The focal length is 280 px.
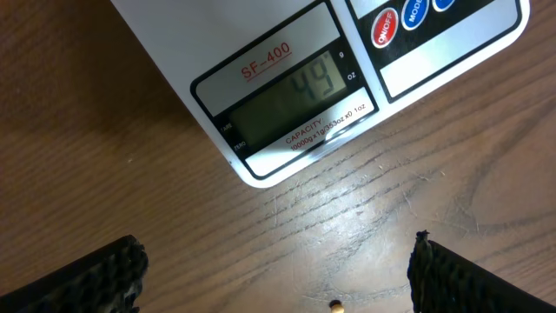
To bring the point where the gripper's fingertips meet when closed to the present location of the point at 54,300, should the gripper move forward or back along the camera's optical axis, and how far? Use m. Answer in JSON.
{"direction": "back", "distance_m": 0.034}

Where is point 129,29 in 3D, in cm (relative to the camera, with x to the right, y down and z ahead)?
(-7.1, -6.0, 13.2)

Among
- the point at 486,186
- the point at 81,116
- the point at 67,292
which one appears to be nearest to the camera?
the point at 67,292

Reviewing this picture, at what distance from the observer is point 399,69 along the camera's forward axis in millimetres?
128

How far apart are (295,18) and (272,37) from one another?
0.040ft

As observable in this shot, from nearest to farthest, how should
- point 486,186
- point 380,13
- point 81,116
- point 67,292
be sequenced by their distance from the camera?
1. point 67,292
2. point 380,13
3. point 81,116
4. point 486,186

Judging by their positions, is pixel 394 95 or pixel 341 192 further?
pixel 341 192

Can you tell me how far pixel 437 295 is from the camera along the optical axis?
0.276 feet

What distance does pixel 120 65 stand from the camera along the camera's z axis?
136 millimetres

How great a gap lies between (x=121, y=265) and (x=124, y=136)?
81mm

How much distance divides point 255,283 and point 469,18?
18.0cm

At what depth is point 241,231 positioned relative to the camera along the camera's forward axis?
16.6cm

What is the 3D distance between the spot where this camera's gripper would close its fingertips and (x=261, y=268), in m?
0.087

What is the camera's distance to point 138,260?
9.6 cm

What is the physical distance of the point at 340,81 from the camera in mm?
126

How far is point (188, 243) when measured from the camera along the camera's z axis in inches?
6.55

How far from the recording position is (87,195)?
0.506 feet

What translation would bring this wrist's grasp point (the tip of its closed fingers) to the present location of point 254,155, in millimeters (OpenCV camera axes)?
(-11, -35, 40)

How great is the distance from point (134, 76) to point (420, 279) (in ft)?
0.493

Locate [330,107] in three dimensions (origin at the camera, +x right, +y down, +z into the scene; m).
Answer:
(0.024, -0.023, 0.130)

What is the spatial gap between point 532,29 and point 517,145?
0.202 ft

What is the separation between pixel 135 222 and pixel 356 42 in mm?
149

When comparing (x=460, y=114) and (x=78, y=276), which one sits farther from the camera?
(x=460, y=114)

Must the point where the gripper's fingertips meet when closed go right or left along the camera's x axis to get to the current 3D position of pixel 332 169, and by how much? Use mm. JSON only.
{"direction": "right", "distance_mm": 30}

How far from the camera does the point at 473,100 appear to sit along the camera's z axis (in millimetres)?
151

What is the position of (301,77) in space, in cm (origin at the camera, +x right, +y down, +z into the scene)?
(1.0, -3.5, 12.4)

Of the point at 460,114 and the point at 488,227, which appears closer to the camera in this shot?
the point at 460,114
